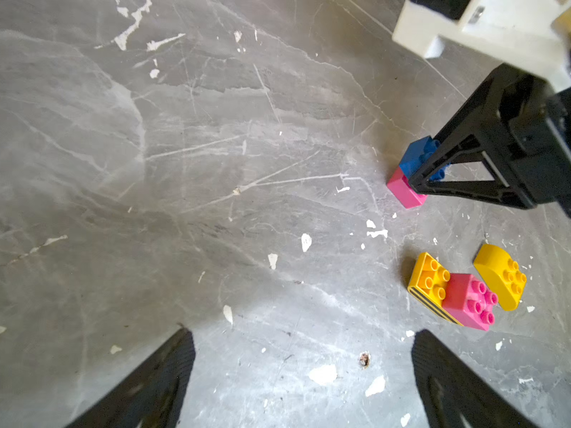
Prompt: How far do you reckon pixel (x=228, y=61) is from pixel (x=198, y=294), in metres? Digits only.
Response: 0.164

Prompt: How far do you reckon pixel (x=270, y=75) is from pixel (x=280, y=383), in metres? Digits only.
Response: 0.219

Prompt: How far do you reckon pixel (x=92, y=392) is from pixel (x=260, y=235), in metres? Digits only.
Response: 0.115

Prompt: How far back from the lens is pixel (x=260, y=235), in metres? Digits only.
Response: 0.174

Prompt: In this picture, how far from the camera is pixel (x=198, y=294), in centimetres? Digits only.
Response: 15.4

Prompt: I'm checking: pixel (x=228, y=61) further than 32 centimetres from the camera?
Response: no

